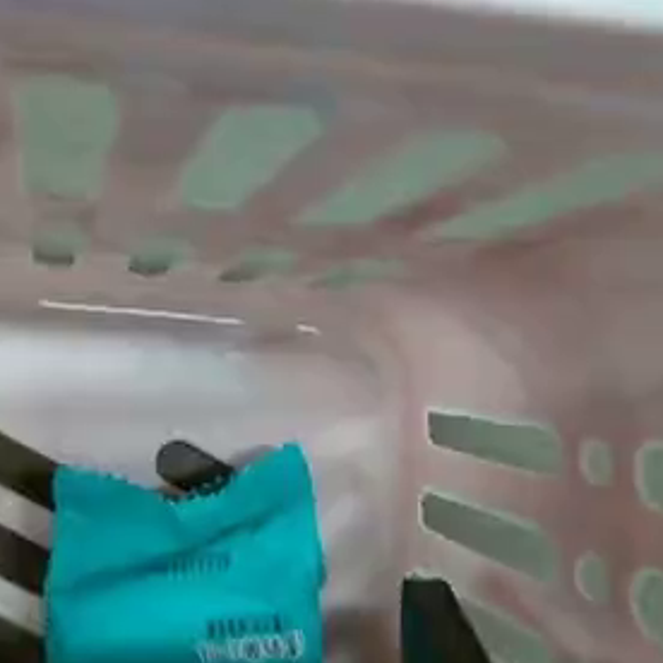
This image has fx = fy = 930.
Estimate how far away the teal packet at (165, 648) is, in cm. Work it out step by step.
Actual size ≈ 5.0 cm
Edge pixels: (47, 655), (322, 640)
Apparent size = √((322 − 47)² + (655 − 640)²) = 275 px
Depth = focal length × actual size ÷ apparent size = 930 × 5.0 ÷ 275 = 16.9 cm
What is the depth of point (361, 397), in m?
0.200
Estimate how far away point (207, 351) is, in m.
0.200
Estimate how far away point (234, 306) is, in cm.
19.5
